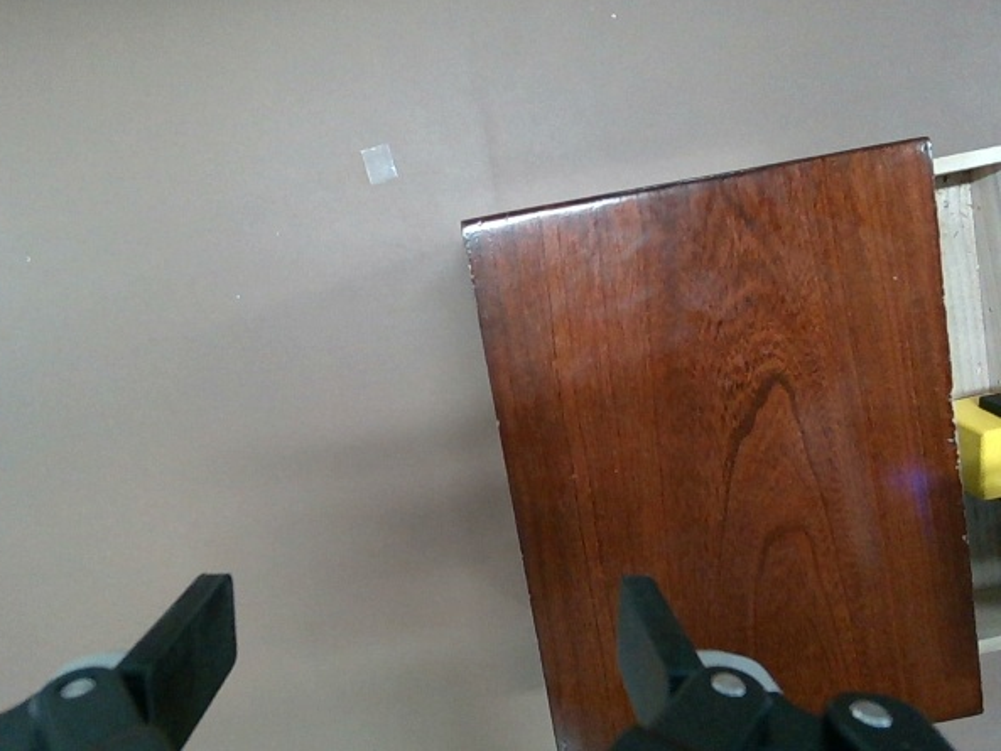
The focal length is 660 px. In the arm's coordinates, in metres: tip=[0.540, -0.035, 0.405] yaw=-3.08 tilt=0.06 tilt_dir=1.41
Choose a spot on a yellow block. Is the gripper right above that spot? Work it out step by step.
Yellow block: at (969, 426)
Where the gripper would land: (460, 356)
Gap right in the picture ≈ 0.311 m
Gap up in the picture ≈ -0.020 m
Picture right, in the arm's axes = (cos(yaw), sin(yaw)) = (cos(-3.08), sin(-3.08)) = (-0.998, -0.062)
Picture up, in the arm's axes = (-sin(yaw), cos(yaw)) = (0.062, -0.998)
Move = gap right * picture right + gap up * picture up = 0.311 * (-0.998, -0.062) + (-0.020) * (0.062, -0.998) = (-0.312, 0.001) m
Target = tip + move = (0.540, -0.035) + (-0.312, 0.001) = (0.228, -0.034) m
Length of the move = sqrt((-0.312)^2 + 0.001^2) = 0.312 m
Lined up (within 0.02 m)? 0.312 >= 0.02, so no
